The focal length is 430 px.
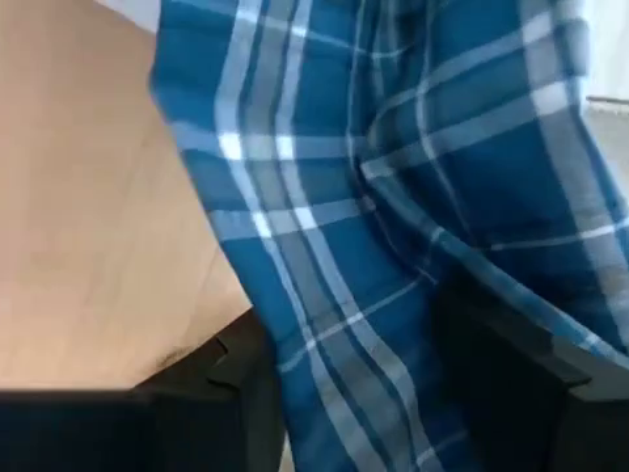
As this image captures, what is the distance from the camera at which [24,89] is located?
0.123 metres

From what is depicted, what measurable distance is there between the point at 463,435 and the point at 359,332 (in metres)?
0.031

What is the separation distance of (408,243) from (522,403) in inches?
1.80

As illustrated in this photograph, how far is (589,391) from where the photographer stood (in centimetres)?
5.5

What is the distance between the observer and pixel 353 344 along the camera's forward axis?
0.093 metres

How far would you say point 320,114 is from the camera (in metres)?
0.097

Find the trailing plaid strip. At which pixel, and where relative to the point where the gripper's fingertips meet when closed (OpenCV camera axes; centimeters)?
(378,262), offset (0.2, -1.3, -0.7)

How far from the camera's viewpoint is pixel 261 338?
0.252 feet

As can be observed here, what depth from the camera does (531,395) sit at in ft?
0.209

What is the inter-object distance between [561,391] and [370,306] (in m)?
0.046

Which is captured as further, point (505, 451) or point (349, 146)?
point (349, 146)

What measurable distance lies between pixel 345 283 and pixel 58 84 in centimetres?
10.7

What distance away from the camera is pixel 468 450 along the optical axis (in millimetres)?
88

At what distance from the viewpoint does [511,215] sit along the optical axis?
89mm

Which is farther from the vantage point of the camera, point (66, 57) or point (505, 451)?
point (66, 57)

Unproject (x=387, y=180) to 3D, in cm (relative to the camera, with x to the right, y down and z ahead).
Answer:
(1.8, -1.3, 10.3)

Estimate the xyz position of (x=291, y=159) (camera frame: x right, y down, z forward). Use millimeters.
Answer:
(-5, -17, 94)
